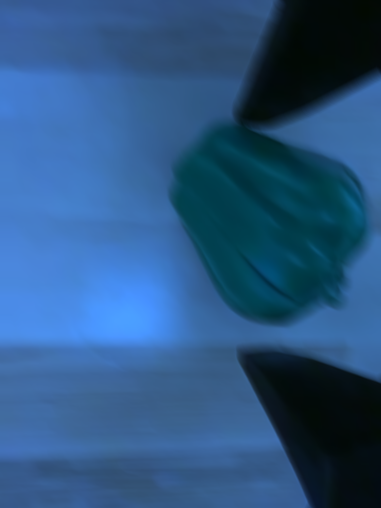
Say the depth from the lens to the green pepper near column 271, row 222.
The depth is 8.7 cm.
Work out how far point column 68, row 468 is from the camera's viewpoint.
12.4 cm from the camera.
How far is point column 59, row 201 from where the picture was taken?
About 11.3 cm.
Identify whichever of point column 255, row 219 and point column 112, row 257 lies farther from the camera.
Farther: point column 112, row 257
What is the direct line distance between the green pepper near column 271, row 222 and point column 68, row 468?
It's about 11.7 cm.
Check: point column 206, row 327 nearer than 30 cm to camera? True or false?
True
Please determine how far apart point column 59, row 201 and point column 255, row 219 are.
It comes to 6.5 cm.
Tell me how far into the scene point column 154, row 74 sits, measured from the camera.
11.3 cm, roughly.
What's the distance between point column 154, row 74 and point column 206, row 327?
Just about 8.8 cm.
